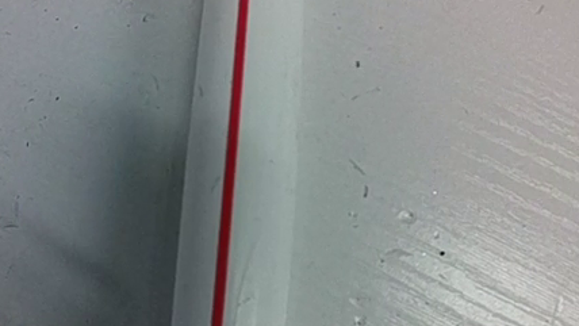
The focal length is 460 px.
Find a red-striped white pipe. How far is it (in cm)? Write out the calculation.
Position in the image: (241, 161)
Endpoints: (184, 196), (292, 205)
Apparent size = √((292 - 184)² + (205 - 196)²) = 108 px
True size ≈ 2.7 cm
Depth = focal length × true size / apparent size = 460 × 2.7 / 108 = 11.5 cm
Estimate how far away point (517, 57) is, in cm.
10.3
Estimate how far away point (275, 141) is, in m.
0.113
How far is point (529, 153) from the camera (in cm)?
10.0
